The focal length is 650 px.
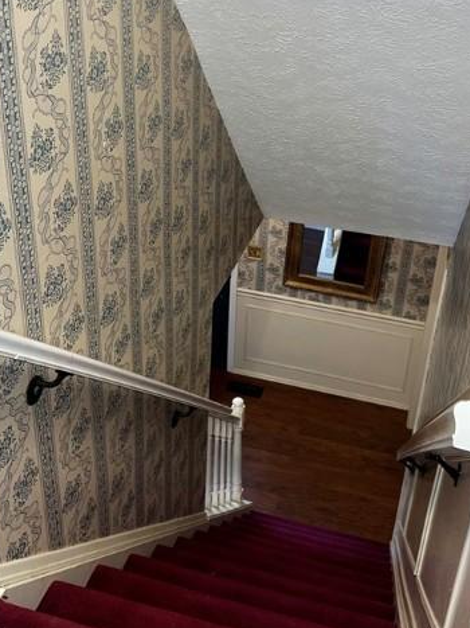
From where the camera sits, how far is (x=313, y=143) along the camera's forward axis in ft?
8.79

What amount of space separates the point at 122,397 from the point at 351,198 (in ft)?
5.07

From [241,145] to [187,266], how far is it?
634mm

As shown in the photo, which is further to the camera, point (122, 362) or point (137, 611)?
point (122, 362)

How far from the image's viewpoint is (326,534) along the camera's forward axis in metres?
4.29

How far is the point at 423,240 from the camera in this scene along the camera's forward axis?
3.50m

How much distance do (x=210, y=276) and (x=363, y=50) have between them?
54.3 inches

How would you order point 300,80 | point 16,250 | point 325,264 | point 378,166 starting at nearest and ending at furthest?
point 16,250 < point 300,80 < point 378,166 < point 325,264

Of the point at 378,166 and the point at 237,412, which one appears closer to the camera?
the point at 378,166

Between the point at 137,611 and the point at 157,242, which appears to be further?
the point at 157,242

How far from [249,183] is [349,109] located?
1014mm

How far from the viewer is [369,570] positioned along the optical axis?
3518 mm

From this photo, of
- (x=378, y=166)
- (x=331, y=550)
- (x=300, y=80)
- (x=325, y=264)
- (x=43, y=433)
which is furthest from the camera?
(x=325, y=264)

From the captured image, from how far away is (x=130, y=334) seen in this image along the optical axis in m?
2.28

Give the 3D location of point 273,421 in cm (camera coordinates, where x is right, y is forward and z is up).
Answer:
(33, 569, -91)

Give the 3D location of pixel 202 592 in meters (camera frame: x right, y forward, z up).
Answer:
(-0.11, 2.35, -0.95)

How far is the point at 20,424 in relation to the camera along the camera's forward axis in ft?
5.39

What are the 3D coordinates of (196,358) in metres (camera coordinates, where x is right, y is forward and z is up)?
(-0.18, 3.15, -0.21)

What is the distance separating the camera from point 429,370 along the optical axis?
4493 mm

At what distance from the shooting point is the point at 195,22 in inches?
80.9

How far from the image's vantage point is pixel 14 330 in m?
1.51

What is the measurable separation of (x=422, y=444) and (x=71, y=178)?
154 cm

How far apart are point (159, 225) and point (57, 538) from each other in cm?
105
